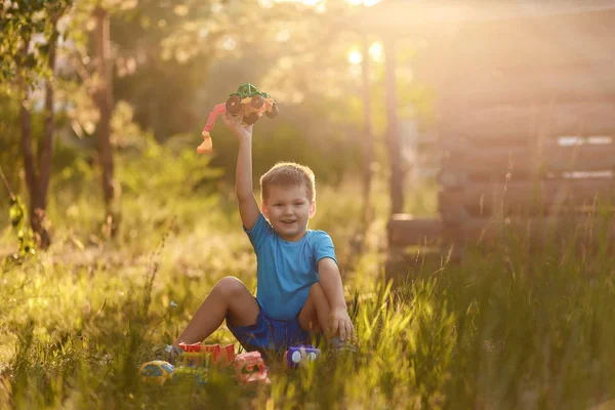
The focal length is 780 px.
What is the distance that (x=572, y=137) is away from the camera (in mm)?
8352

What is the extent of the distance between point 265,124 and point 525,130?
20.6m

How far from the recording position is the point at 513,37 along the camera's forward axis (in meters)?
8.14

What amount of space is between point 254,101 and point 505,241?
177 cm

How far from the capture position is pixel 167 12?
961 cm

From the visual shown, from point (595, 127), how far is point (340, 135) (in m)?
18.3

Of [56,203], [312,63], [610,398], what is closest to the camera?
[610,398]

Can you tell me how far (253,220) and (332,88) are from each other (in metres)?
12.0

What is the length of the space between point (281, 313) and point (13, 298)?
4.95ft

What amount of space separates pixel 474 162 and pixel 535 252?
3805mm

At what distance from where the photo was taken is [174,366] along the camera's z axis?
3361 millimetres

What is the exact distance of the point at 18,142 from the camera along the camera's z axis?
10.5 meters

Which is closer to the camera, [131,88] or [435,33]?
[435,33]

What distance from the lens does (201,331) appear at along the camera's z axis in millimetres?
3695

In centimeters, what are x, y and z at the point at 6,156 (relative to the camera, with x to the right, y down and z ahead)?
(-402, -65, 1042)

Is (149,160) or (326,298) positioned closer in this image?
(326,298)

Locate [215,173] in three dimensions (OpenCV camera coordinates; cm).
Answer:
(-159, -54, 1351)

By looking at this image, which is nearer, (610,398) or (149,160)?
(610,398)

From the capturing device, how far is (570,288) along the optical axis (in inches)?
146

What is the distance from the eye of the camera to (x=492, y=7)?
762cm

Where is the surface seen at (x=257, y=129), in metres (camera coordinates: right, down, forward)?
(-1.73, -2.62, 27.16)

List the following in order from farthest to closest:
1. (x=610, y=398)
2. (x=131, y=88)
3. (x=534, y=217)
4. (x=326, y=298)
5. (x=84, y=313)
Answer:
(x=131, y=88), (x=534, y=217), (x=84, y=313), (x=326, y=298), (x=610, y=398)

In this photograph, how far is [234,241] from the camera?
1012cm
